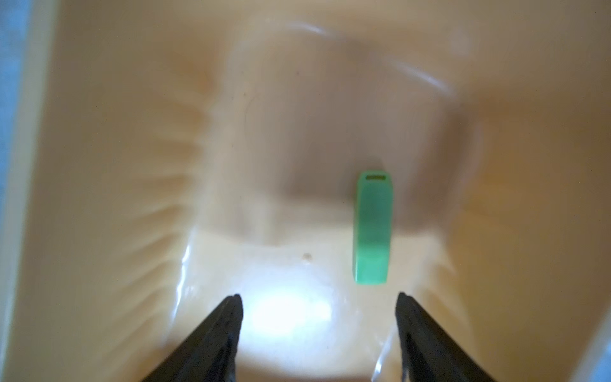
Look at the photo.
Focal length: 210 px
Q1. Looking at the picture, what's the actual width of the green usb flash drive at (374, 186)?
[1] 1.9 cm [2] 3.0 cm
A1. [1] 1.9 cm

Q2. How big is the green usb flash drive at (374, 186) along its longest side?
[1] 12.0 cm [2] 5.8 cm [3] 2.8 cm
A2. [2] 5.8 cm

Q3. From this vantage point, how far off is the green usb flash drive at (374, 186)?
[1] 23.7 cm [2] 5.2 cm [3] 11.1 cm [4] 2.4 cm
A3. [3] 11.1 cm

